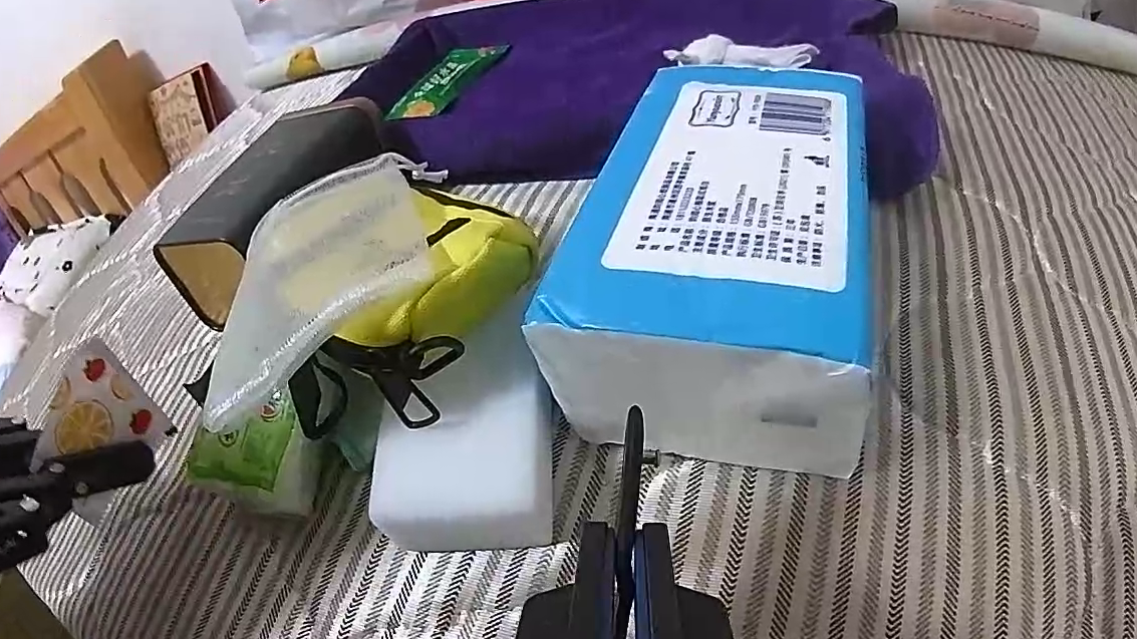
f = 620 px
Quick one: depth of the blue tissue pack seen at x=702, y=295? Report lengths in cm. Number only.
15.0
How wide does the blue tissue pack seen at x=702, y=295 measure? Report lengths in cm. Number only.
8.6
